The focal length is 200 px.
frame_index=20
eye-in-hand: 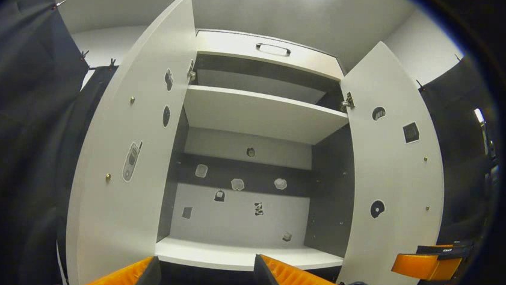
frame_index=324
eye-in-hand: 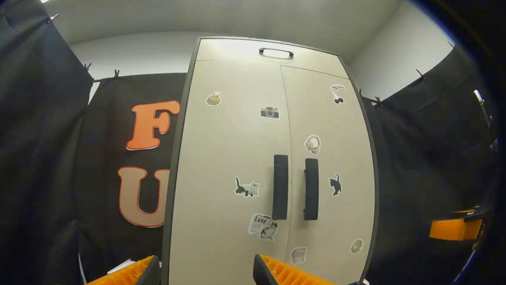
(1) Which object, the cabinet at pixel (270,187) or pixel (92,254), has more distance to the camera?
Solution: That would be pixel (92,254).
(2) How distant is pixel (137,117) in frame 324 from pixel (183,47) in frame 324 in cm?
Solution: ~92.6cm
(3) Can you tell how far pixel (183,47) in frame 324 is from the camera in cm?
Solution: Depth: 136.6cm.
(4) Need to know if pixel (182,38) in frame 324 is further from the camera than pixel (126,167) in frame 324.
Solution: yep
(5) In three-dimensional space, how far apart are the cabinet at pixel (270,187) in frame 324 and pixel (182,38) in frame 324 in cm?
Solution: About 166.8cm.
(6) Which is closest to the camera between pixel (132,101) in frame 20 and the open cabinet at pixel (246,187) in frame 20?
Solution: The closer one is pixel (132,101) in frame 20.
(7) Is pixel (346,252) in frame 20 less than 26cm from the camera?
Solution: nope
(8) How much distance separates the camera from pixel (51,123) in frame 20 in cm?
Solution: I'd estimate 48.9cm.
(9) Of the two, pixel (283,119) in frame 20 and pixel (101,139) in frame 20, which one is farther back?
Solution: It would be pixel (283,119) in frame 20.
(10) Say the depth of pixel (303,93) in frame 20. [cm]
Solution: Around 68.6cm.
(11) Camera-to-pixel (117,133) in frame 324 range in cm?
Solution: Estimated at 81.0cm.
